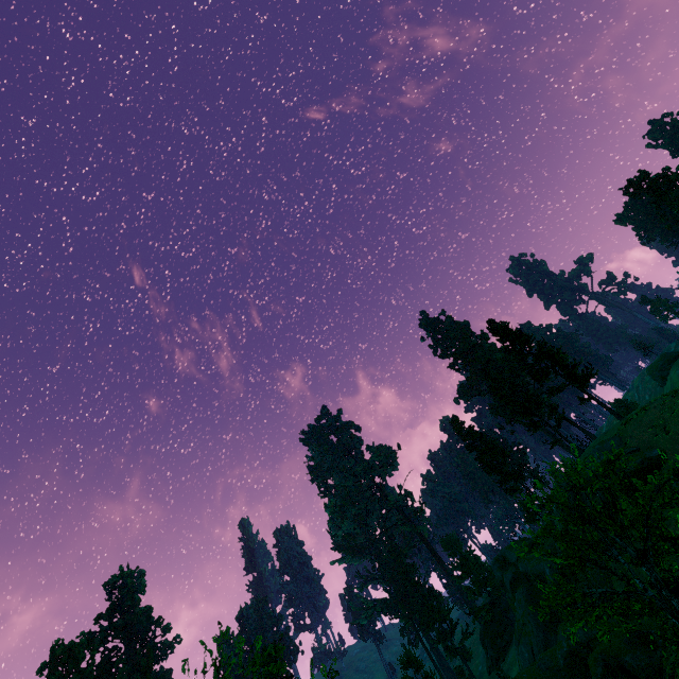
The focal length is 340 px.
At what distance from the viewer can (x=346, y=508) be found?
260 ft

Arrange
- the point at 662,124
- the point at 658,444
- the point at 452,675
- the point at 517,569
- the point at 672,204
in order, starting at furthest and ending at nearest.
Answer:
the point at 662,124
the point at 452,675
the point at 672,204
the point at 517,569
the point at 658,444

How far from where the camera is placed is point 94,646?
60281 millimetres

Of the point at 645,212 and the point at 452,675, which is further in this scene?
the point at 645,212

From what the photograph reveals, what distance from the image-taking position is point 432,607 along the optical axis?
60000mm

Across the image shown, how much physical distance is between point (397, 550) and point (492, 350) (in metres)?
44.1

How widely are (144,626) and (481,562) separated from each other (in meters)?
69.7

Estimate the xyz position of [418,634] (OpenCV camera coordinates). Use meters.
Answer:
(14.86, 55.56, 63.84)

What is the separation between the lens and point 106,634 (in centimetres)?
6731

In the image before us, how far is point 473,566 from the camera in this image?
183 feet

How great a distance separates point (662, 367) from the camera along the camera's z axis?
207 ft

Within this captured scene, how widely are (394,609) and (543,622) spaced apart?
46479 millimetres

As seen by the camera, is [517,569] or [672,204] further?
[672,204]

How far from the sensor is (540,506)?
50812 millimetres

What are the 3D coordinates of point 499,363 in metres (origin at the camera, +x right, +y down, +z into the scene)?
(27.88, 4.17, 59.28)

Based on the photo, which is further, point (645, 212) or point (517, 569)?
point (645, 212)

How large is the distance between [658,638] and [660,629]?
60 centimetres

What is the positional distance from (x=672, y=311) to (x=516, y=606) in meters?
73.5

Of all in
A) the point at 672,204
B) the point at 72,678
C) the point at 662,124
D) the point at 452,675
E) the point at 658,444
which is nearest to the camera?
the point at 658,444

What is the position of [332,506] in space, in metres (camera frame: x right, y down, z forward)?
(-1.48, 35.93, 73.00)

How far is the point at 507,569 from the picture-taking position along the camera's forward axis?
4094 cm

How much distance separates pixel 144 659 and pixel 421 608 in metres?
52.5

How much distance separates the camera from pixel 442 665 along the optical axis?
2594 inches
